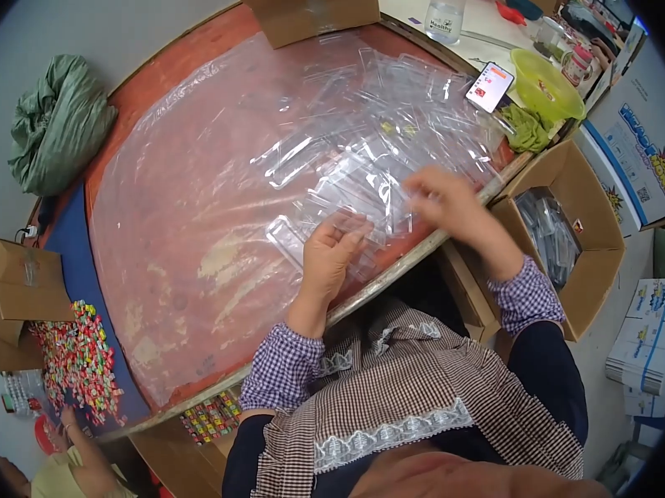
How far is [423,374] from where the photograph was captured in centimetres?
25.4

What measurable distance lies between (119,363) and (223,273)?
41.0cm

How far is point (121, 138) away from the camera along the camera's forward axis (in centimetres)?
53.8

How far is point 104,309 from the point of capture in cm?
44.1

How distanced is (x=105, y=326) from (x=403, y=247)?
72.4 cm

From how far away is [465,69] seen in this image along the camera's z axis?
45.2 cm

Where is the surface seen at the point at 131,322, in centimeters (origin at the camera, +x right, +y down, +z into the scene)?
(-45.5, 16.9, 43.0)

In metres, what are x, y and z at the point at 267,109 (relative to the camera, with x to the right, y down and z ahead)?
(-0.136, -0.299, 0.475)

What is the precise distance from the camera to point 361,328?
1.721 feet

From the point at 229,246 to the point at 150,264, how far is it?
21.3 cm

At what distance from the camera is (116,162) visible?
0.518 m

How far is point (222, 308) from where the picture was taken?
41.9 centimetres

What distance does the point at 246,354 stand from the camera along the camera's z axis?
1.313 ft

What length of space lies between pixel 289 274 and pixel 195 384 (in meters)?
0.300

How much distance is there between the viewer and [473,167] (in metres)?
0.390

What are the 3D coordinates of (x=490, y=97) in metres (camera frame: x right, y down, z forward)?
(0.368, -0.346, 0.424)

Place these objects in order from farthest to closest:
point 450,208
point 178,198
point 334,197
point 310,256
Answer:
point 178,198 > point 334,197 > point 310,256 > point 450,208

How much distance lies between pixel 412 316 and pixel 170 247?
51.0cm

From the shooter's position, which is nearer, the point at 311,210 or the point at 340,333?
the point at 311,210

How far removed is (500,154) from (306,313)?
484 mm

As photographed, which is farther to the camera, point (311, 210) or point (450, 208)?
point (311, 210)

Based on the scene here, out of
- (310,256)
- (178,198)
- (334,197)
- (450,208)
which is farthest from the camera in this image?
(178,198)

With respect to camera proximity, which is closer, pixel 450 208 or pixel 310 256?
pixel 450 208
